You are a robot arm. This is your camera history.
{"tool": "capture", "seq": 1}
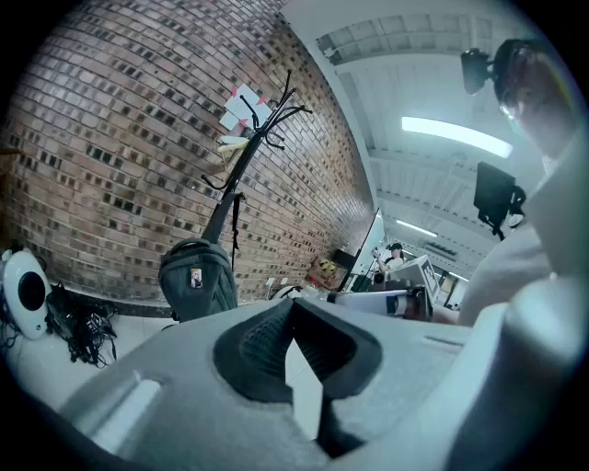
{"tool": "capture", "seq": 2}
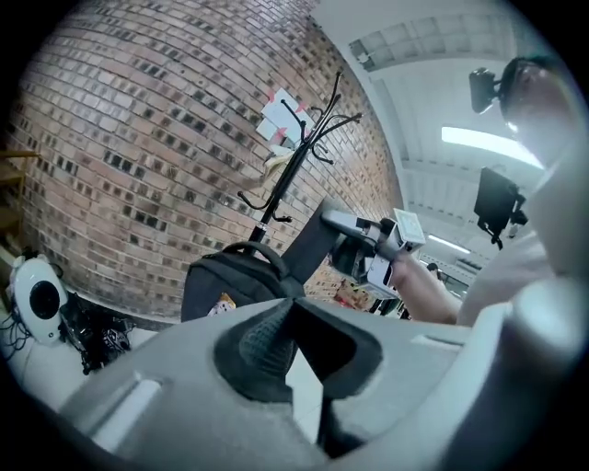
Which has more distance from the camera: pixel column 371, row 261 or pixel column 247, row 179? pixel column 247, row 179
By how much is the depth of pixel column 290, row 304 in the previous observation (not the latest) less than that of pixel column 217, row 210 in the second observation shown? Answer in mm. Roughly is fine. 532
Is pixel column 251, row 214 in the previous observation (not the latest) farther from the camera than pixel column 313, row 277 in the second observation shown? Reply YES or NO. NO
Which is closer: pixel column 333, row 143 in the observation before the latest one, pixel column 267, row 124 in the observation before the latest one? pixel column 267, row 124 in the observation before the latest one
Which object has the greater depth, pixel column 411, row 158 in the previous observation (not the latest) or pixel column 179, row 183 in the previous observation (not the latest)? pixel column 411, row 158 in the previous observation (not the latest)
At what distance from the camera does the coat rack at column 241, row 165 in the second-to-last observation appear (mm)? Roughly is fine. 581
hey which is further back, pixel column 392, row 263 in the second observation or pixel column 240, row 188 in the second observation pixel column 240, row 188 in the second observation
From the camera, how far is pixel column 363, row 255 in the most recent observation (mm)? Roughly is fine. 228
